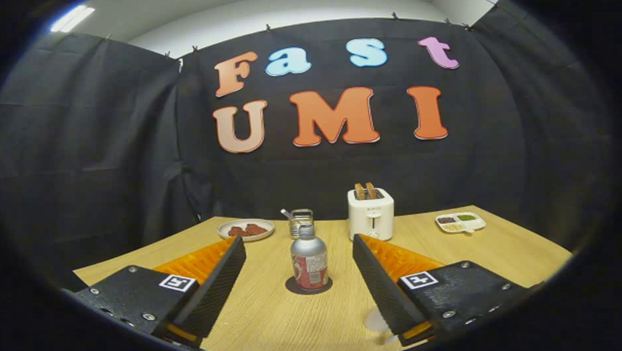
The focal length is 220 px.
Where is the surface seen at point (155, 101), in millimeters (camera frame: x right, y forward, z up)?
(-818, 869, 444)

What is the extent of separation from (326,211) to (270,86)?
26.39 inches

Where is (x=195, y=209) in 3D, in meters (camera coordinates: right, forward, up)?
(-0.610, 1.027, -0.220)

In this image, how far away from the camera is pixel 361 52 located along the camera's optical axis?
2.544ft

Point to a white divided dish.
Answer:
[460,221]

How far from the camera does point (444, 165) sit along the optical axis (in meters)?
0.77

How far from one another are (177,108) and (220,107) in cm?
31.1

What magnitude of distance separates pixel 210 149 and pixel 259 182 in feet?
1.07

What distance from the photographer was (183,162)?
1007 millimetres

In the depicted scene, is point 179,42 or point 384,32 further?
point 179,42

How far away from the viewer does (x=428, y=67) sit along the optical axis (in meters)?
0.72

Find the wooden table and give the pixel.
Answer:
(273, 320)

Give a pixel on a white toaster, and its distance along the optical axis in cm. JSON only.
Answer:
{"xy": [370, 213], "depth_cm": 54.9}

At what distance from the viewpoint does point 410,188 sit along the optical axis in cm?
80.8

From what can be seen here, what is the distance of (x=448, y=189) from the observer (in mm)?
774

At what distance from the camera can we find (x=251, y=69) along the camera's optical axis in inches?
34.85

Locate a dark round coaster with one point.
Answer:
(327,285)

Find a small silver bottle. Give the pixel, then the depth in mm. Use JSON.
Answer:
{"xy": [310, 264], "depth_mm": 348}

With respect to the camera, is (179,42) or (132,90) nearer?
(132,90)

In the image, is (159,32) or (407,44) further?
(159,32)

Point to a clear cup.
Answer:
(301, 221)

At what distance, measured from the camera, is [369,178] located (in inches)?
33.11

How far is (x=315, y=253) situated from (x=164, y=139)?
104.3 cm
